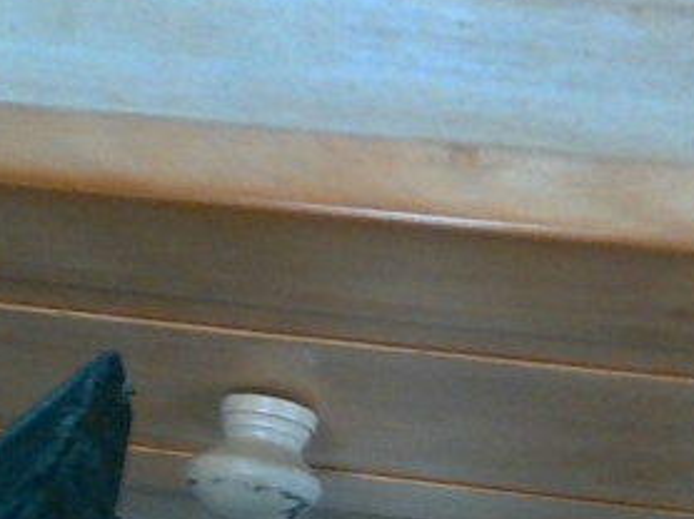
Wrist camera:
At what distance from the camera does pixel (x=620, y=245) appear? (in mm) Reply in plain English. Pixel (x=620, y=245) has a depth from the camera of 128 millimeters.
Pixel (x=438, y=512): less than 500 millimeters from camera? yes
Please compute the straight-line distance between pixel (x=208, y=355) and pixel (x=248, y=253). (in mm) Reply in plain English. The actual distance between pixel (x=208, y=355) and pixel (x=248, y=253) is close to 40 millimeters.
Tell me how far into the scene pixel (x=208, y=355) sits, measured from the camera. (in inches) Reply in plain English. The z-distance from the camera to pixel (x=208, y=355) is 7.1 inches.
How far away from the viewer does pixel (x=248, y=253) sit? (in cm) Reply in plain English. Pixel (x=248, y=253) is at a depth of 14.7 centimeters.
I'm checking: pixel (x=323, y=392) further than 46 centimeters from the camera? no
